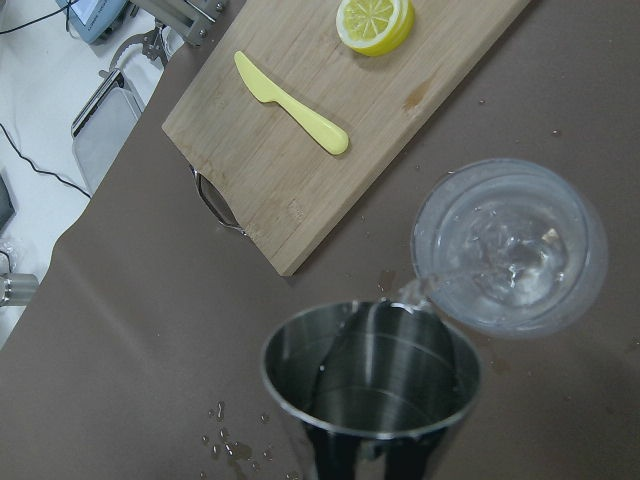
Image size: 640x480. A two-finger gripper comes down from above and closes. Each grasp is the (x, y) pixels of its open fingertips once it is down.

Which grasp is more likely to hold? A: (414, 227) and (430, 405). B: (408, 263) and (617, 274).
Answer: B

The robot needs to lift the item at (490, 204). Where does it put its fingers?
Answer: [[453, 333], [560, 158]]

